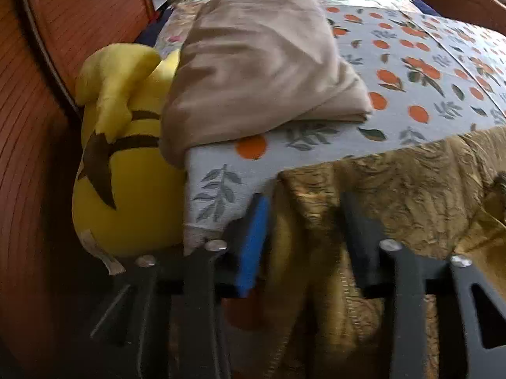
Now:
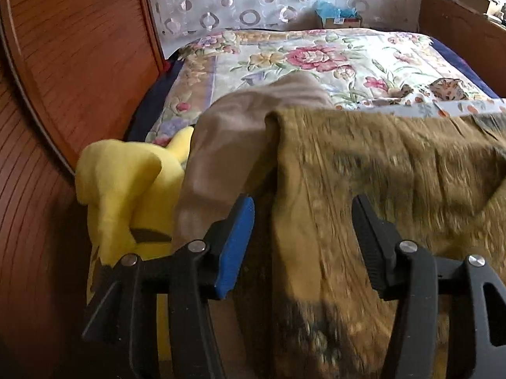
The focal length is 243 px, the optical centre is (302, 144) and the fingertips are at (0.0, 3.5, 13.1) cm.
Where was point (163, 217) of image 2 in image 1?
[158, 101]
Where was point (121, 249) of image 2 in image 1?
[117, 120]
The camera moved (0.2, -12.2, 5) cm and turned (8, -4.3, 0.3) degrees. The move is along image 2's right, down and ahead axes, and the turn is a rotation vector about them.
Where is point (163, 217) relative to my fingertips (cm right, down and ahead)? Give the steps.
Same point in image 1: (158, 101)
Lens distortion: too large to triangulate
Depth ≈ 29.0 cm
Right of the camera ≈ -19.5 cm
Down from the camera ≈ 10.3 cm
From the fingertips = (right, down, depth) - fingertips = (-19.5, 10.3, 29.0) - (0.0, 3.5, 13.1) = (-19.5, 6.8, 15.9) cm
Between the fingers? no
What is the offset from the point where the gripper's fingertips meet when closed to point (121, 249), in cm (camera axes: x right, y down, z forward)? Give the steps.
Same point in image 1: (117, 120)
Lens distortion: too large to triangulate
Depth ≈ 21.2 cm
Right of the camera ≈ -21.9 cm
Down from the camera ≈ 12.7 cm
From the fingertips = (right, down, depth) - fingertips = (-21.9, 12.7, 21.2) - (0.0, 3.5, 13.1) = (-21.9, 9.2, 8.1) cm
Between the fingers? no
